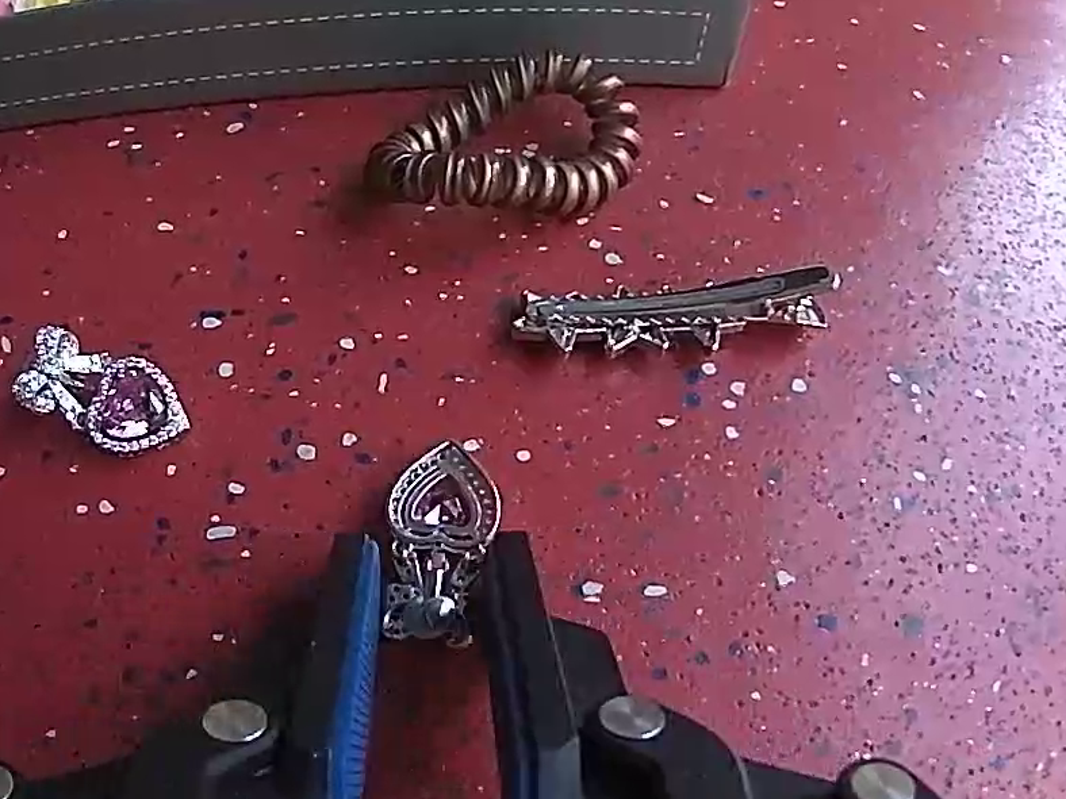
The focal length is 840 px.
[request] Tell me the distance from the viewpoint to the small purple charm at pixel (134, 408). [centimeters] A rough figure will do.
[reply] Somewhere near 14 cm.
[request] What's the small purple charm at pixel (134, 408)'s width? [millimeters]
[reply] 16 mm
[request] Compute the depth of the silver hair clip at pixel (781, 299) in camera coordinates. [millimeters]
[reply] Roughly 150 mm.
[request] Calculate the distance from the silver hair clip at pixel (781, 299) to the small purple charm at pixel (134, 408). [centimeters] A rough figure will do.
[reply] Best guess: 12 cm.
